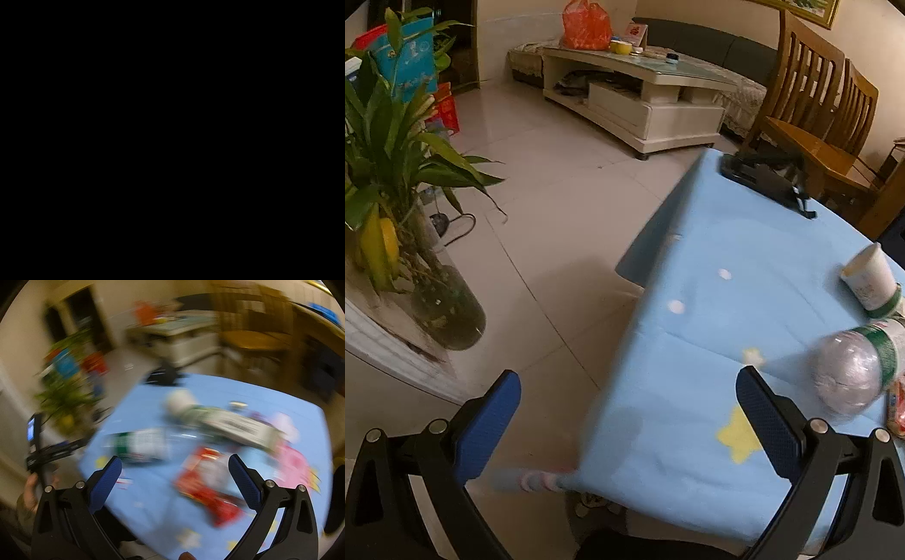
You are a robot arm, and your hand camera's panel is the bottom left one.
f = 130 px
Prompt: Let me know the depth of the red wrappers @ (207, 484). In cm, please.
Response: 19.0 centimetres

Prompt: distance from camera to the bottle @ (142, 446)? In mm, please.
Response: 210 millimetres

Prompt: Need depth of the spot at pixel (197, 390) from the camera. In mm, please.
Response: 359 millimetres

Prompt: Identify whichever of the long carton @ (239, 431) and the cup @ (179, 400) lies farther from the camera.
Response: The cup

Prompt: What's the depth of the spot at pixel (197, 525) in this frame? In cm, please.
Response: 16.0 centimetres

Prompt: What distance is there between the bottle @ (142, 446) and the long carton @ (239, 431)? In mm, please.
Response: 167 millimetres

